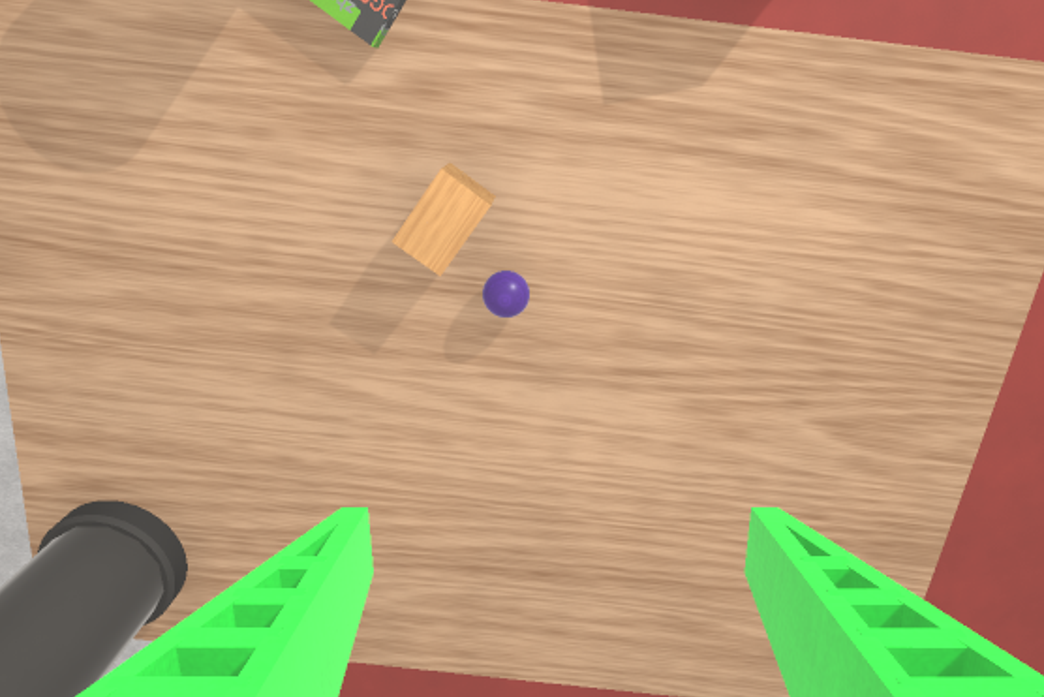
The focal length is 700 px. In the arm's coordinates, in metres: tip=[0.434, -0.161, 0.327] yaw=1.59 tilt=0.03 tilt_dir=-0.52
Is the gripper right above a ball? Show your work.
Ball: pixel (506, 294)
Going straight down, the gripper lands at: (551, 231)
Gap right in the image ≈ -0.026 m
Gap up in the image ≈ -0.029 m
Image right, in the arm's axes = (cos(yaw), sin(yaw)) = (cos(1.59), sin(1.59)) = (-0.019, 1.000)
Image up, in the arm's axes = (-sin(yaw), cos(yaw)) = (-1.000, -0.019)
Move = gap right × image right + gap up × image up = -0.026 × (-0.019, 1.000) + (-0.029) × (-1.000, -0.019) = (0.029, -0.025) m
Goal = tip + move = (0.434, -0.161) + (0.029, -0.025) = (0.463, -0.186) m
Length of the move = √(0.029² + (-0.025)²) = 0.038 m
Lined up (within 0.02 m)? 0.038 ≥ 0.02, so no
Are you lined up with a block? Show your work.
Block: pixel (444, 218)
Going straight down, the gripper lands at: (551, 231)
Gap right in the image ≈ -0.056 m
Gap up in the image ≈ 0.014 m
Image right, in the arm's axes = (cos(yaw), sin(yaw)) = (cos(1.59), sin(1.59)) = (-0.019, 1.000)
Image up, in the arm's axes = (-sin(yaw), cos(yaw)) = (-1.000, -0.019)
Move = gap right × image right + gap up × image up = -0.056 × (-0.019, 1.000) + 0.014 × (-1.000, -0.019) = (-0.013, -0.056) m
Goal = tip + move = (0.434, -0.161) + (-0.013, -0.056) = (0.421, -0.217) m
Length of the move = √((-0.013)² + (-0.056)²) = 0.057 m
Lined up (within 0.02 m)? 0.057 ≥ 0.02, so no
